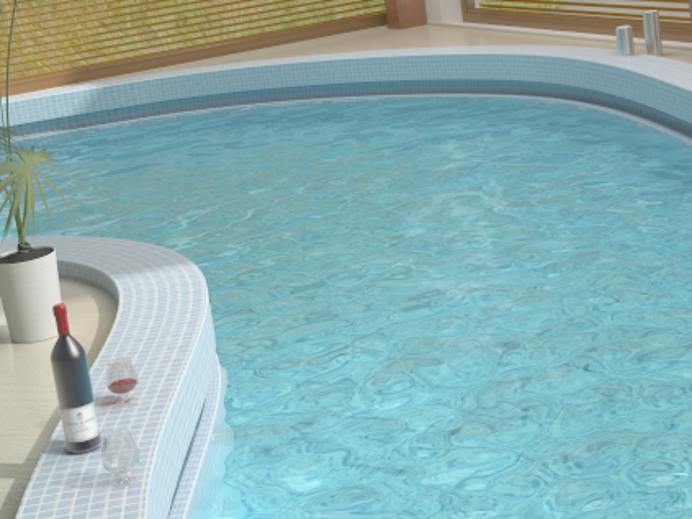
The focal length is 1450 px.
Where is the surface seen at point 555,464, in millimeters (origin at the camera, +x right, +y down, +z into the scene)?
(646, 627, 4549)

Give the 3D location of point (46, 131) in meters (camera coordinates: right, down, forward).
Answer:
(-2.58, -1.10, 12.43)

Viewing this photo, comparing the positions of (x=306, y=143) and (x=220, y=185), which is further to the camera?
(x=306, y=143)

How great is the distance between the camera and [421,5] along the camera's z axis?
46.2 feet

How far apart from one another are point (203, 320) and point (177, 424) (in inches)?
32.3

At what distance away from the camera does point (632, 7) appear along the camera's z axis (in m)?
11.7

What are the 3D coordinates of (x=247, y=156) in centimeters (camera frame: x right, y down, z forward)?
(-69, -72, 1015)

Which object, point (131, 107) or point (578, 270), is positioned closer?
point (578, 270)

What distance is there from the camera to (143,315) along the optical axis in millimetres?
5525

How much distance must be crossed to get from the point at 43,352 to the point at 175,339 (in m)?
0.64

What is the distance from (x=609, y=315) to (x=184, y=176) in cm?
457

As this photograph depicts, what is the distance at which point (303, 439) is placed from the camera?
5.02 m

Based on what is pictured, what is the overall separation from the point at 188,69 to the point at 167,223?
4.41m

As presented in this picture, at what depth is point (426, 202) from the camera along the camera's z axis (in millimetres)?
8090

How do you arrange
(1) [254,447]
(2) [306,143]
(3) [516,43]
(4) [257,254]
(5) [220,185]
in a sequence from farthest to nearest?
(3) [516,43], (2) [306,143], (5) [220,185], (4) [257,254], (1) [254,447]

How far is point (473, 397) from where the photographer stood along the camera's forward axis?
17.0 ft

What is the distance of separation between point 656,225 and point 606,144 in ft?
6.45

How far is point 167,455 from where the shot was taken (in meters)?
4.38

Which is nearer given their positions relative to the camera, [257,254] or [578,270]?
[578,270]

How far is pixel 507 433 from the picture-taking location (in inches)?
190

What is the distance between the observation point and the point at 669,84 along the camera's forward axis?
8.74 meters

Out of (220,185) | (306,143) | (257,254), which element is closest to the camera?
(257,254)

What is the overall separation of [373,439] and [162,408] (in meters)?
0.79
